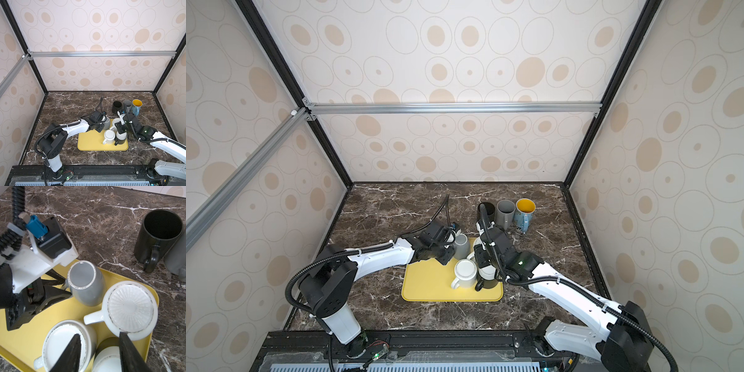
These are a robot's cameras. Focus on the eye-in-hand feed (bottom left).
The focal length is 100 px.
The width across the grey mug near (x=85, y=283) works out to 7.2 cm.
Looking at the yellow tray near (x=4, y=336) and the white ribbed mug near (x=128, y=307), the camera sits closer to the white ribbed mug.
The straight-line distance between the grey mug near (x=85, y=283) and the white ribbed mug near (x=128, y=307) is 8.1 cm.
